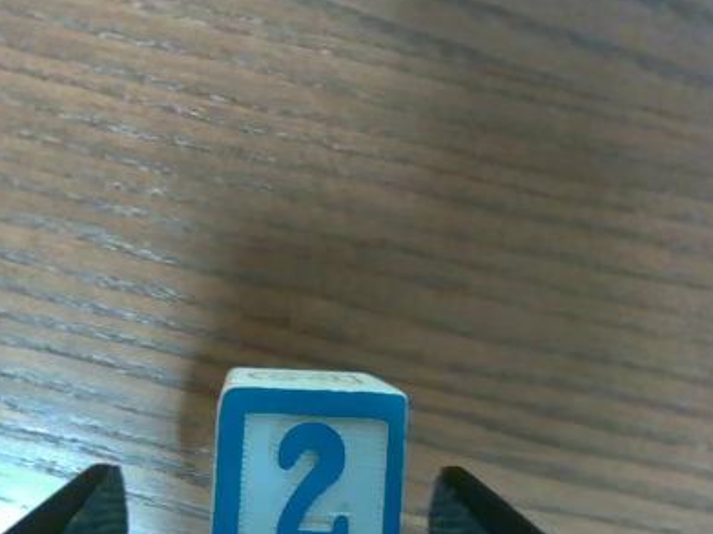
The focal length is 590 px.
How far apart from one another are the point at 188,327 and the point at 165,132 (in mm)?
42

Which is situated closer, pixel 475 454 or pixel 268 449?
pixel 268 449

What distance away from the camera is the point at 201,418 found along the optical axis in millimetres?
119

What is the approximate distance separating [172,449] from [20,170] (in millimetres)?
66

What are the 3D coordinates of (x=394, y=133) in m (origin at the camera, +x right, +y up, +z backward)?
(0.008, 0.029, -0.131)

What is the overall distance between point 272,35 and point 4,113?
59 millimetres

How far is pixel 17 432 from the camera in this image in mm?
111

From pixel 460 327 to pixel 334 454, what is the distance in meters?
0.050

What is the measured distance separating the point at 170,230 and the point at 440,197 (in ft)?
0.191

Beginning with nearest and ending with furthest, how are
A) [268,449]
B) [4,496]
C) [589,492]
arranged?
1. [268,449]
2. [4,496]
3. [589,492]

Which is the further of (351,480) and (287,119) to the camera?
(287,119)

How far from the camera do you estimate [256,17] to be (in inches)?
5.02

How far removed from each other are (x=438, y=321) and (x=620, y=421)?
0.150ft

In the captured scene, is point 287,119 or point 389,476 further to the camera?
point 287,119

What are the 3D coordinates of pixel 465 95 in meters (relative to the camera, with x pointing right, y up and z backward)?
(0.023, 0.037, -0.135)

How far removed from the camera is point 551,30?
0.459 feet

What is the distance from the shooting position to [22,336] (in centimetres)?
11.3

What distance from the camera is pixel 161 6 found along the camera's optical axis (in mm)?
124

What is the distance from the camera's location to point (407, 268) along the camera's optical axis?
13.0 cm

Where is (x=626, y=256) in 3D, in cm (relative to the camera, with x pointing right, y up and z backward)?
(5.8, 0.2, -13.9)

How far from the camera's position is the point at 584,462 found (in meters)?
0.133

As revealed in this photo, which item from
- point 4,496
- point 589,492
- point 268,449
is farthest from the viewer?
point 589,492

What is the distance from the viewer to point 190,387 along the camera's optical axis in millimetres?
119
